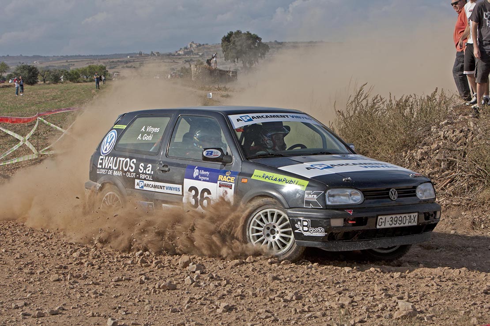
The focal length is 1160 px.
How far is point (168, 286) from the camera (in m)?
10.352
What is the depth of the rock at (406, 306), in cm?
885.2
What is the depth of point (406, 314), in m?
8.672
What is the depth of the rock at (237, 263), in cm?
1175.0
